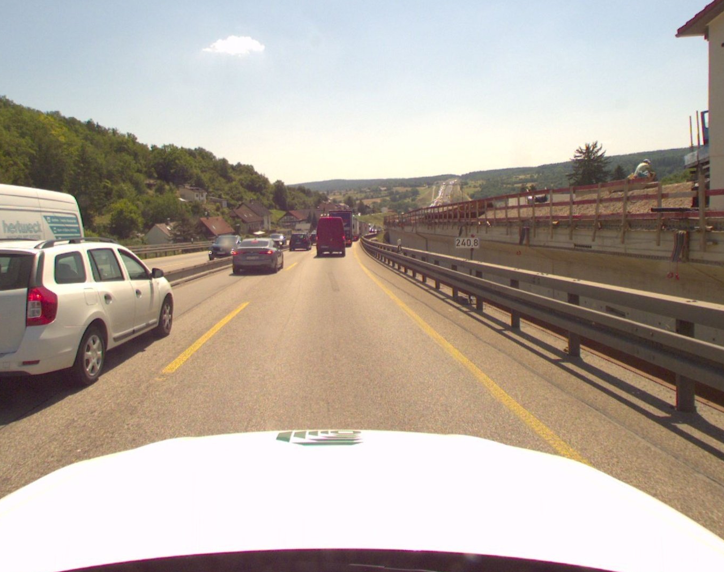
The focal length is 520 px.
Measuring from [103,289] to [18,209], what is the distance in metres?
5.35

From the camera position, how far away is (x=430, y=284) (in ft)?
52.5

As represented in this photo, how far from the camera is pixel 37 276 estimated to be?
454 cm

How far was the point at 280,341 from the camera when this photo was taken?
746cm

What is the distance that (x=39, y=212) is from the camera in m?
9.96

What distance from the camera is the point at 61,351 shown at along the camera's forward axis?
15.6 feet

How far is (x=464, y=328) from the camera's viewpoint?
8611 millimetres

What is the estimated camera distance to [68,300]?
4863 mm

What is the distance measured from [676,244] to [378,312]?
30.3ft

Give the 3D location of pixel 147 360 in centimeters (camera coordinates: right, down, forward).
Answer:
(-274, 92, 642)

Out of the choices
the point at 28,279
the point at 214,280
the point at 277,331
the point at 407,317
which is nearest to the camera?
the point at 28,279

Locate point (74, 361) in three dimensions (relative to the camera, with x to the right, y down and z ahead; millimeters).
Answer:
(-2855, 736, 4946)

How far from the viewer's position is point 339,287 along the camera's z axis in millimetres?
15254

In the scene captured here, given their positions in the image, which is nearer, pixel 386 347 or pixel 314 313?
pixel 386 347

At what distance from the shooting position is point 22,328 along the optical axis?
13.4 feet

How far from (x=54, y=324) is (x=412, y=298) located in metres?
8.89

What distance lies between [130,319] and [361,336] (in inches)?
128

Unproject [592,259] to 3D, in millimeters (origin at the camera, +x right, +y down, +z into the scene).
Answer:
(8337, -1043, 20133)

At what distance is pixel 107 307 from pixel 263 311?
4723 millimetres

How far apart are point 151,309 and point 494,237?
79.2 ft

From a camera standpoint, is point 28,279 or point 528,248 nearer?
point 28,279

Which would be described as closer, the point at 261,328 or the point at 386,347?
the point at 386,347

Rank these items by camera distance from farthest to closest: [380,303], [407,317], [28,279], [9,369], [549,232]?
[549,232], [380,303], [407,317], [28,279], [9,369]
